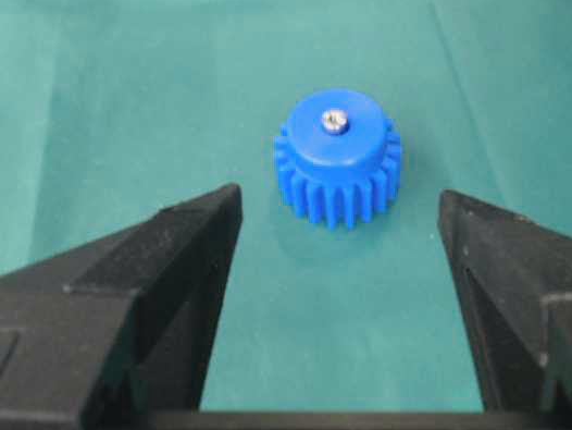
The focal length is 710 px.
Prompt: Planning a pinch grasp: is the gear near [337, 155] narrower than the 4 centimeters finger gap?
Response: No.

